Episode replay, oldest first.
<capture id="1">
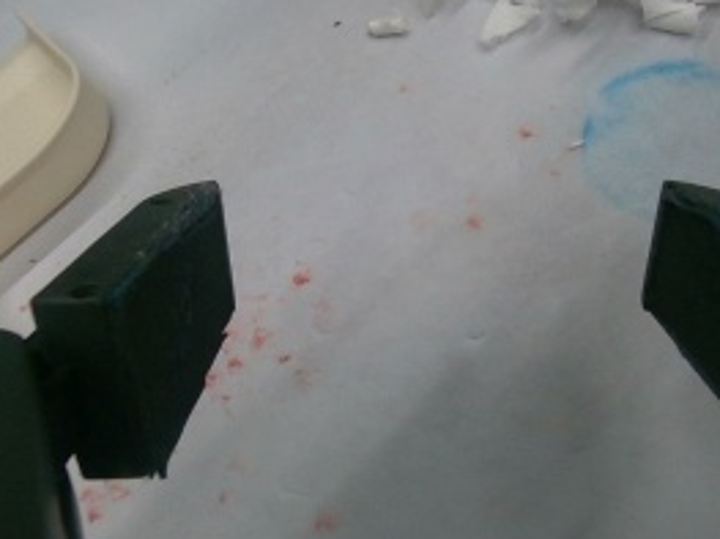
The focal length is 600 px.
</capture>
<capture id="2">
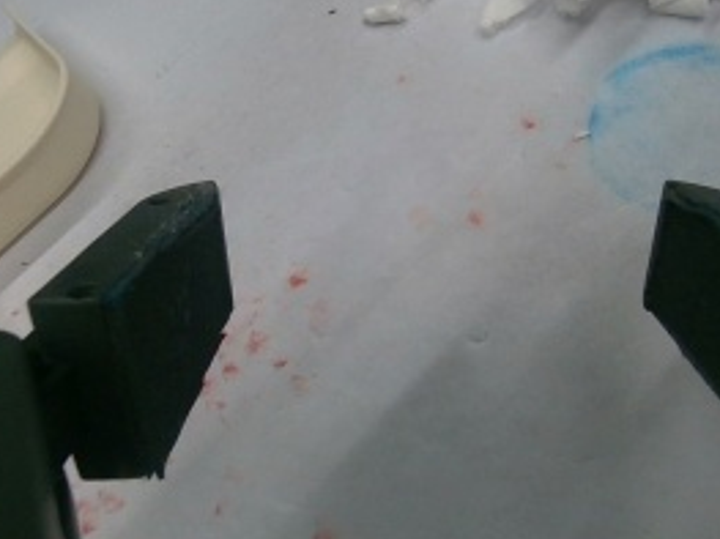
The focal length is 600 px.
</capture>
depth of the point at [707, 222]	7.8 cm
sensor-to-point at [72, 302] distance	7.3 cm
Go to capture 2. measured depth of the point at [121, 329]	7.5 cm
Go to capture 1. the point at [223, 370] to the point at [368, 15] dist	12.4 cm
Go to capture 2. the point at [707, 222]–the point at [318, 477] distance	8.7 cm
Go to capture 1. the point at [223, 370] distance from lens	14.8 cm
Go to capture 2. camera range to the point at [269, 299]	14.8 cm
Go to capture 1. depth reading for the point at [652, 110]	14.2 cm
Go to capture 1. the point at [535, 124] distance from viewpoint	15.2 cm
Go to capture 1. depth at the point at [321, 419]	13.3 cm
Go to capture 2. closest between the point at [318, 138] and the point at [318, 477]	The point at [318, 477]
